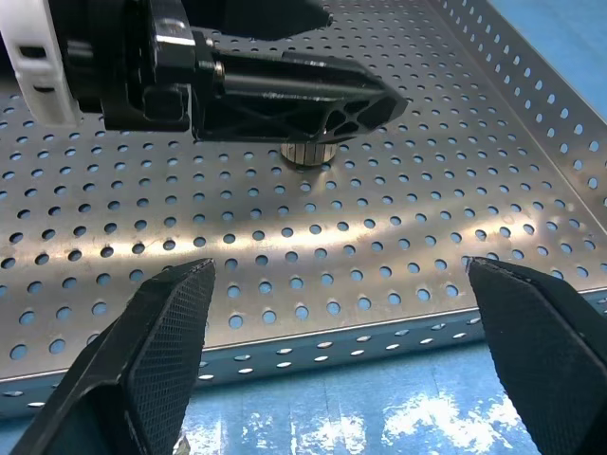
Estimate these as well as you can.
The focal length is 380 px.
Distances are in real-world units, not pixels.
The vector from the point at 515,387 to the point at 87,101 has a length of 141 mm.
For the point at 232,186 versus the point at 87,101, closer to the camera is the point at 87,101.
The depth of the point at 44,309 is 164 mm.
